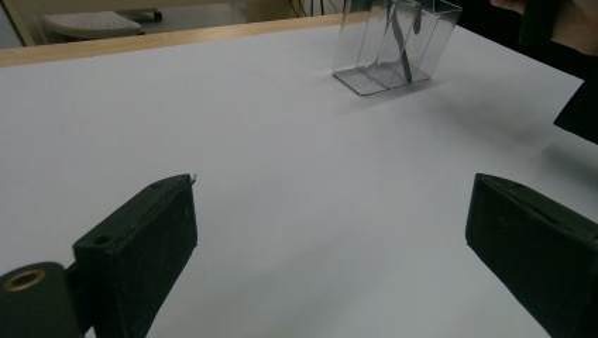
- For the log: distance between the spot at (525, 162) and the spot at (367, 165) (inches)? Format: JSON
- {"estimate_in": 6.3}
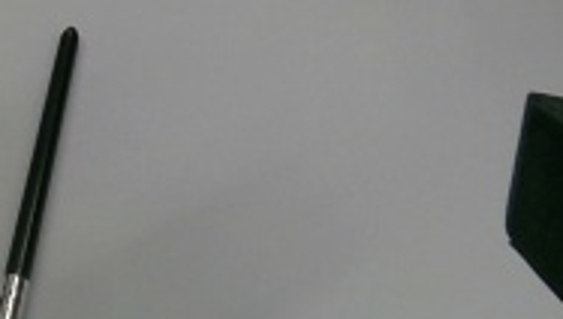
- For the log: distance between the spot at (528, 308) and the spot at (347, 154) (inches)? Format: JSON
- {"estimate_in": 2.7}
